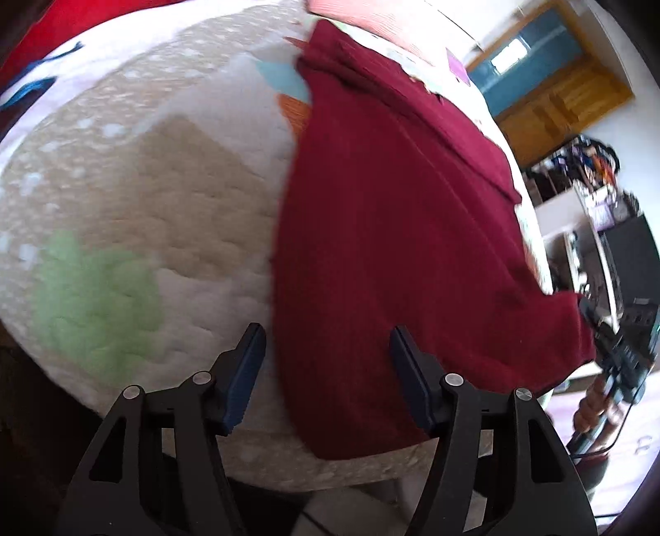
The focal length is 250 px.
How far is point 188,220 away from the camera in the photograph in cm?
11.8

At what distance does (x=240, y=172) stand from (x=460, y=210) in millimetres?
177

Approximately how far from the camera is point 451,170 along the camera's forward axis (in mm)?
235

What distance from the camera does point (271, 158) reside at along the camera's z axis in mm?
150

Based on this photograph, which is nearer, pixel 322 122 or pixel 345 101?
pixel 322 122

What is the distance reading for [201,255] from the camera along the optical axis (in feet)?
0.382

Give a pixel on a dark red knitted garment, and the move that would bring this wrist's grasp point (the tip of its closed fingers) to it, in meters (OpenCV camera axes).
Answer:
(392,231), offset (0.043, -0.060, 0.028)

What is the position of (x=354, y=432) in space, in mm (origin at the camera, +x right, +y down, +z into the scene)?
(14, 82, 110)

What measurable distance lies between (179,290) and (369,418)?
0.372 ft

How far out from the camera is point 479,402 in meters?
0.061

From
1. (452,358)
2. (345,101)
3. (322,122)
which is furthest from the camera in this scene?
(345,101)

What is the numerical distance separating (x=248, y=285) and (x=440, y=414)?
0.102 meters

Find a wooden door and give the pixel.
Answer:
[557,103]

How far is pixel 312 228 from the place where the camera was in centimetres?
13.7

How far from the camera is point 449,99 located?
396 millimetres

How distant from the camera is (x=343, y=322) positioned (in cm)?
12.3

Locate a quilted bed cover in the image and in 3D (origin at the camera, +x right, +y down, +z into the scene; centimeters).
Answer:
(157,198), at (-9.1, -3.9, 11.2)

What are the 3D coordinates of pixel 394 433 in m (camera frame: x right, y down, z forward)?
(0.037, 0.089, 0.116)

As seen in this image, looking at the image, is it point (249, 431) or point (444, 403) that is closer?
point (444, 403)

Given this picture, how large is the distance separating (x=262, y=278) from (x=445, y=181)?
17.8cm
